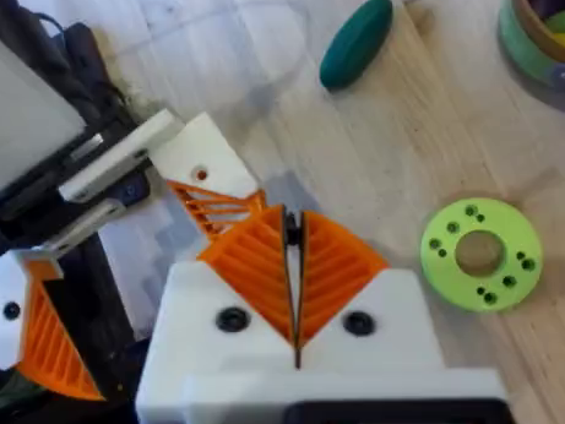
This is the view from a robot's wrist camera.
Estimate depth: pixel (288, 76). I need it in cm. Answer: 41.3
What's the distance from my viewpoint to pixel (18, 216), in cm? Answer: 24.8
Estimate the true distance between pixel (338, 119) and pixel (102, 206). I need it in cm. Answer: 21.7
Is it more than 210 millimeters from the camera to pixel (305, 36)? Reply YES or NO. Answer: YES
